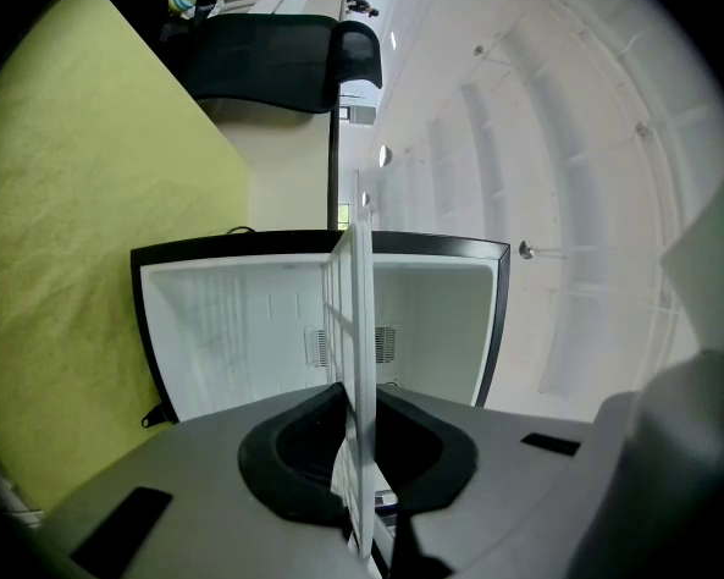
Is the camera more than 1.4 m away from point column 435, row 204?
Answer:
Yes
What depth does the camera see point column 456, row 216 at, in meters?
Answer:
2.66 m
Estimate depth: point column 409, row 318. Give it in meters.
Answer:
0.41 m
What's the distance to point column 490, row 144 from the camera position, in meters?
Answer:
2.05 m
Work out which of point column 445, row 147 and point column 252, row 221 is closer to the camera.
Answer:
Point column 252, row 221
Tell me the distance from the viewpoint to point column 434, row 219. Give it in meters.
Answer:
2.92 m
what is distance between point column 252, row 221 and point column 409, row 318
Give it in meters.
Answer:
0.52 m
